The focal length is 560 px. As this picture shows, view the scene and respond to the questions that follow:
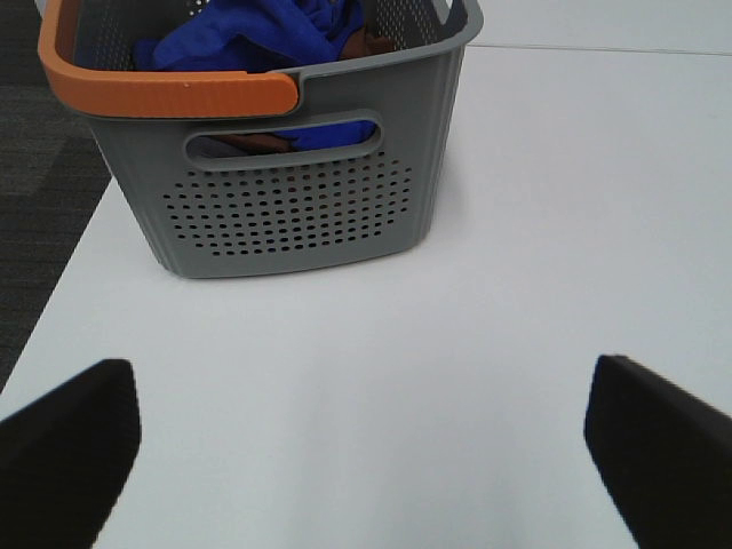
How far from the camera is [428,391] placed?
1.281 feet

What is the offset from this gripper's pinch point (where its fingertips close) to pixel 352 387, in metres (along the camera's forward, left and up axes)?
(0.273, 0.007, -0.064)

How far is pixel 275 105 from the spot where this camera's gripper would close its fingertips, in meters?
0.228

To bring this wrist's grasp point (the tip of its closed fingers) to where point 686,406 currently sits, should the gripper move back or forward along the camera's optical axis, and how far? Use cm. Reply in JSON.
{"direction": "back", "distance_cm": 2.6}

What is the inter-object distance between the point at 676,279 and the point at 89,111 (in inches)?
17.19

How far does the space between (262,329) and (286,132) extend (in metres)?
0.152

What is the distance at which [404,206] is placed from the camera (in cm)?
42.3

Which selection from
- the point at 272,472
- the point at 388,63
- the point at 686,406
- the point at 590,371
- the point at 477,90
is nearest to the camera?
the point at 686,406

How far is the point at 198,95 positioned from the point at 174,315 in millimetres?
193

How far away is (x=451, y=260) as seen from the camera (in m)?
0.469

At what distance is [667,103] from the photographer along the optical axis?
0.614 meters

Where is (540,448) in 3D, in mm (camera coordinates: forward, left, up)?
(364, -113, -128)

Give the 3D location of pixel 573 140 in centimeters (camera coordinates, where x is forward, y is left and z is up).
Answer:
(57.3, -21.2, 11.0)

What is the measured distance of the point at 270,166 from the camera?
1.160 ft

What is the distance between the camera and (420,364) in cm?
40.5

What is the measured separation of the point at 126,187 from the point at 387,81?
7.35 inches

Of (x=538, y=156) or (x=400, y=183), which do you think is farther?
(x=538, y=156)

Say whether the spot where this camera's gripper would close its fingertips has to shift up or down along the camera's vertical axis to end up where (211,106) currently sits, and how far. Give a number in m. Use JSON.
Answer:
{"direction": "up", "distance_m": 0.110}

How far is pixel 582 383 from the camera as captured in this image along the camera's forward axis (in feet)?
1.295

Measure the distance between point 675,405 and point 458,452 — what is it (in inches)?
11.31

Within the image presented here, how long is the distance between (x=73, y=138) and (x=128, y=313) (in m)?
1.527

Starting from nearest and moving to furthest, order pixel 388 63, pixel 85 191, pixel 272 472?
1. pixel 388 63
2. pixel 272 472
3. pixel 85 191

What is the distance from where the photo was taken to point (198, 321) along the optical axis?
0.430 meters

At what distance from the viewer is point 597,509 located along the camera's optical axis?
340mm

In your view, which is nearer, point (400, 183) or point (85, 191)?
point (400, 183)

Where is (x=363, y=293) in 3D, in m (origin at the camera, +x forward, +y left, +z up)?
(0.447, 0.000, -0.035)

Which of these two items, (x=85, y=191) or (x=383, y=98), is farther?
(x=85, y=191)
